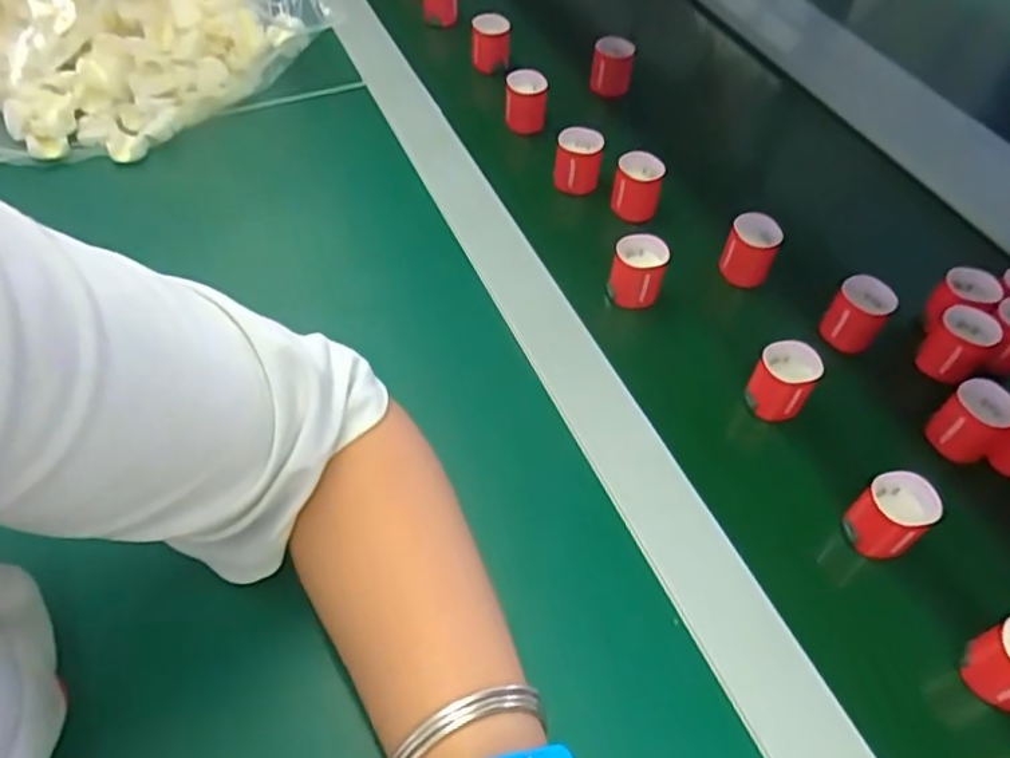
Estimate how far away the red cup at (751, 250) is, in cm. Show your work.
Endpoints: (765, 213), (732, 285)
Actual size ≈ 5.0 cm
Apparent size = √((765 - 732)² + (285 - 213)²) = 79 px
Focal length ≈ 750 px
Depth = focal length × actual size / apparent size = 750 × 5.0 / 79 = 47.5 cm
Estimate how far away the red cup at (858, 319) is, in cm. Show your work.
Endpoints: (881, 280), (831, 346)
Actual size ≈ 4.9 cm
Apparent size = √((881 - 831)² + (346 - 280)²) = 83 px
Depth = focal length × actual size / apparent size = 750 × 4.9 / 83 = 44.3 cm
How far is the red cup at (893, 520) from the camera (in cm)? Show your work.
Endpoints: (855, 550), (929, 481)
Actual size ≈ 4.8 cm
Apparent size = √((929 - 855)² + (550 - 481)²) = 101 px
Depth = focal length × actual size / apparent size = 750 × 4.8 / 101 = 35.6 cm
